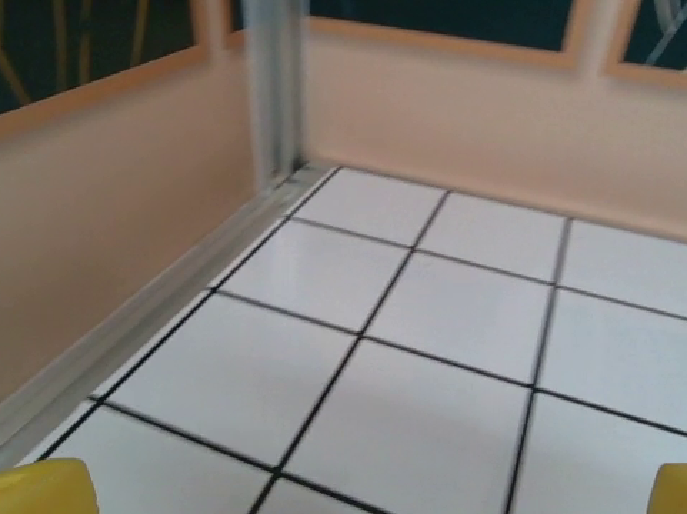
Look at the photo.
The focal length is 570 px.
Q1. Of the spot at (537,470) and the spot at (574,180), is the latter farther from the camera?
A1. yes

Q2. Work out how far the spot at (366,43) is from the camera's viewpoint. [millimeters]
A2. 484 mm

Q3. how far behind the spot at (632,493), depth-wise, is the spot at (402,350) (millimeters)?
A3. 74 mm

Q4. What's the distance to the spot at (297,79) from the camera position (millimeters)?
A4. 513 mm

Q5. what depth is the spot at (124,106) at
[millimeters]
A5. 368 mm

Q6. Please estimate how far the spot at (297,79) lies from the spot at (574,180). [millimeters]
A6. 255 mm

